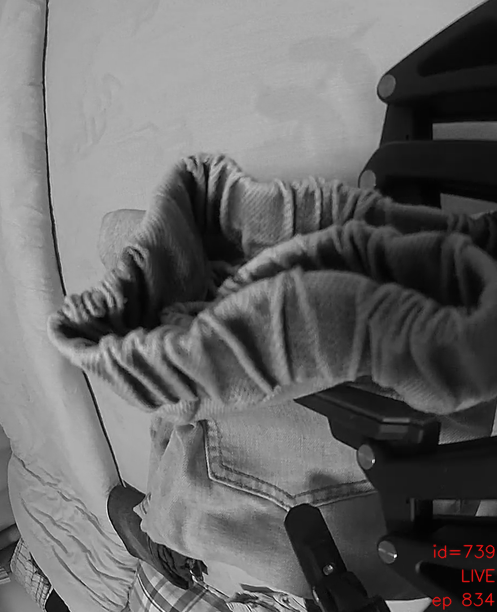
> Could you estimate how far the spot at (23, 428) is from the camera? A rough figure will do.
87 cm
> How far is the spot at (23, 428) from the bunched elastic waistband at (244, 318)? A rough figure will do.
115 cm
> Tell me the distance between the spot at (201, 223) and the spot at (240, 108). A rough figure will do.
20 cm
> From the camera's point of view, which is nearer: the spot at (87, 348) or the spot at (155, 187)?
The spot at (87, 348)
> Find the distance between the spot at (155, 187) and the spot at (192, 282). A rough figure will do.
27 cm
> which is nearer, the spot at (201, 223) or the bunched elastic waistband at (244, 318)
The bunched elastic waistband at (244, 318)
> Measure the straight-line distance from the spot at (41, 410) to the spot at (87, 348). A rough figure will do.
75 cm
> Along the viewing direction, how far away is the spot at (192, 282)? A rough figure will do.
10 cm
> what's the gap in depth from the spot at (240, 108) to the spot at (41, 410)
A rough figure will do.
39 cm
